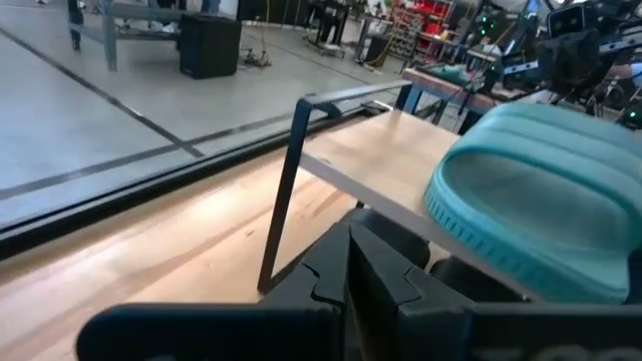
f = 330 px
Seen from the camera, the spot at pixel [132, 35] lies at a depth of 321.8 centimeters.
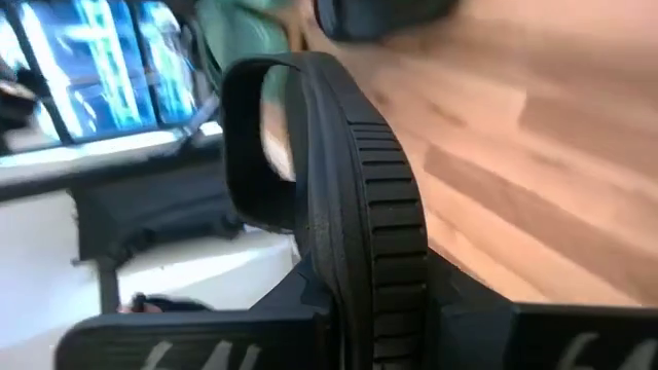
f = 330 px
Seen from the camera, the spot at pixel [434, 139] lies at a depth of 40.4 centimeters.
